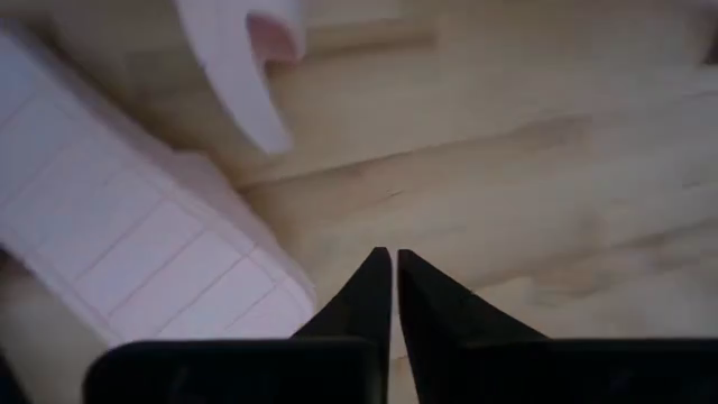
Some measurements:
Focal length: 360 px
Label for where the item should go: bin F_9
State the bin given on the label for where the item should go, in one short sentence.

The item should go in bin F_9.

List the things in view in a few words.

pale object with parallel lines, curved white object, black gripper fingers, wood-grain surface

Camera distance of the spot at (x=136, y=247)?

199 millimeters.

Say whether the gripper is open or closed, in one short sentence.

The gripper is almost fully closed, with only a narrow gap between its fingers.

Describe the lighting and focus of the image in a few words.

dim and blurry

